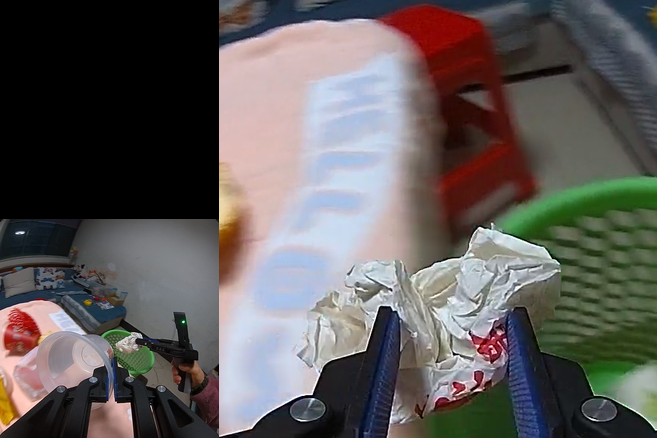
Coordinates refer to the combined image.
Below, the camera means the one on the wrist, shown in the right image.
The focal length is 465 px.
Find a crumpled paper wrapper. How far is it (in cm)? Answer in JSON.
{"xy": [441, 313], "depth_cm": 12.1}
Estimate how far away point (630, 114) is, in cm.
117.1
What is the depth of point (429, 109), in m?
0.478
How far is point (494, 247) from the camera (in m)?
0.137
